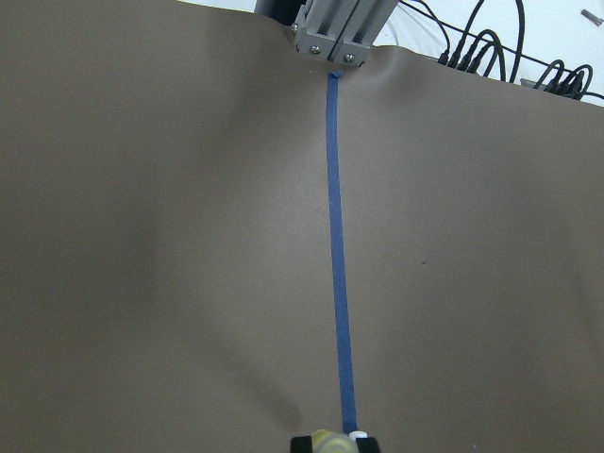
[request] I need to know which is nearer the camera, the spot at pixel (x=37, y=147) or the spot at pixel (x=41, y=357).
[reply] spot at pixel (x=41, y=357)
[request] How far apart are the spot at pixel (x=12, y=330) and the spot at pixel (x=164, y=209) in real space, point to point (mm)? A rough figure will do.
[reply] 113
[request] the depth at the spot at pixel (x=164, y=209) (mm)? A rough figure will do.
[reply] 301
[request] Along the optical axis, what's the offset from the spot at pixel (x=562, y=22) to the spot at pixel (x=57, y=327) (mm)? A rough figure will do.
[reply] -401
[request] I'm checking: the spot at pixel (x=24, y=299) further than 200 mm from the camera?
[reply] yes
